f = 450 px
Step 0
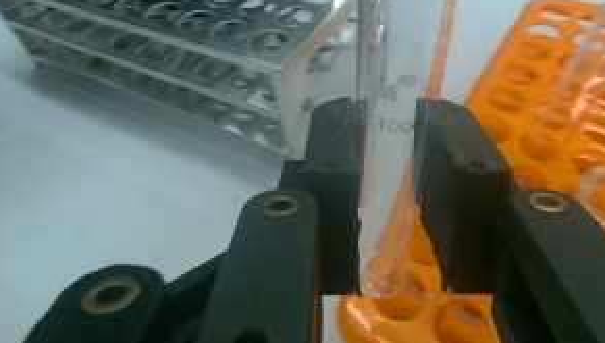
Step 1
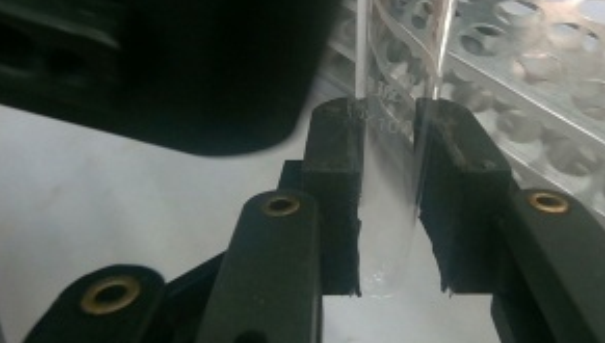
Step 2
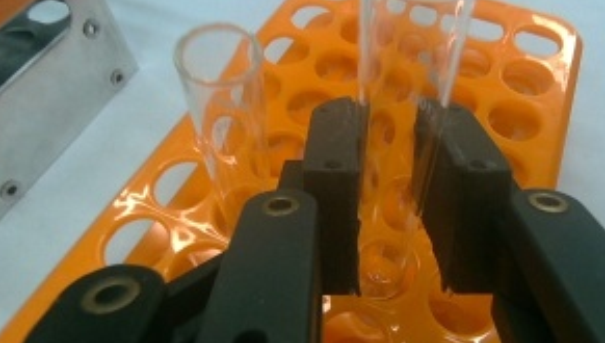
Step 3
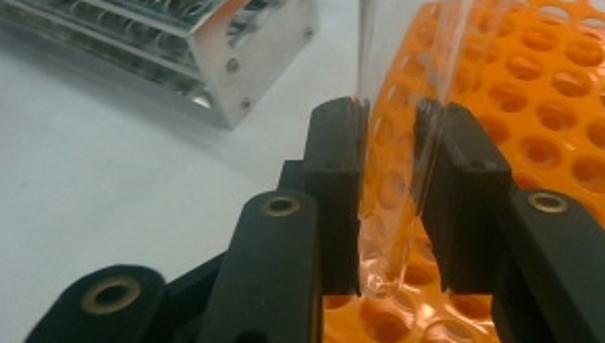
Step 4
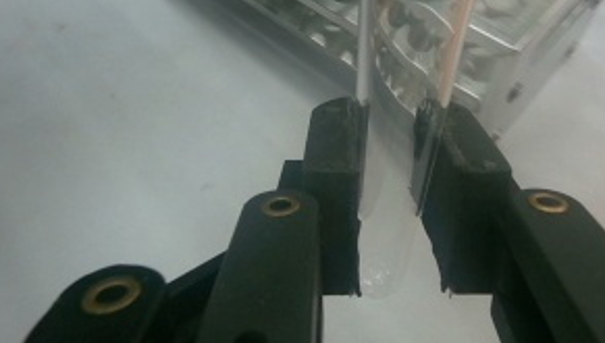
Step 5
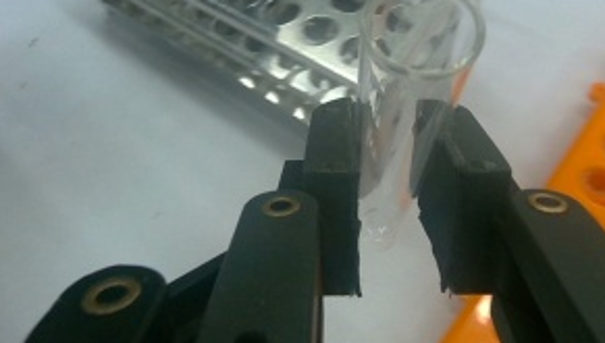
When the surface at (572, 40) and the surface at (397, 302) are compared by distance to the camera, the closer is the surface at (397, 302).
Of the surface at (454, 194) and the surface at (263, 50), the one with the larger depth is the surface at (263, 50).
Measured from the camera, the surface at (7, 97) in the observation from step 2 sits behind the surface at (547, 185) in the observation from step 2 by 5 cm.
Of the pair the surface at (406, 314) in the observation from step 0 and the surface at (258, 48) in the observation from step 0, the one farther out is the surface at (258, 48) in the observation from step 0.
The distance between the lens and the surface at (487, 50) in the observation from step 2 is 17 cm.
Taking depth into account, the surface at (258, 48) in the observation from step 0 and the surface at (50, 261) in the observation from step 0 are 15 cm apart.
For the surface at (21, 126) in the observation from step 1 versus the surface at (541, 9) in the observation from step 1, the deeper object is the surface at (21, 126) in the observation from step 1.
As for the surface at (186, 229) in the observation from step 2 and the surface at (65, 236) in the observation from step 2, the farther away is the surface at (65, 236) in the observation from step 2.
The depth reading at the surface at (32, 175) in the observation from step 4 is 22 cm.
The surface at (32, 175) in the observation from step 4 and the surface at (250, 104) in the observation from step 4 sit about 10 cm from each other.
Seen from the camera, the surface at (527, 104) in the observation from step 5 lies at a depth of 25 cm.
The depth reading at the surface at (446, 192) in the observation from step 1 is 8 cm.
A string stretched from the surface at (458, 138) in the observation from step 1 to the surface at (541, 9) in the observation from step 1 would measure 12 cm.
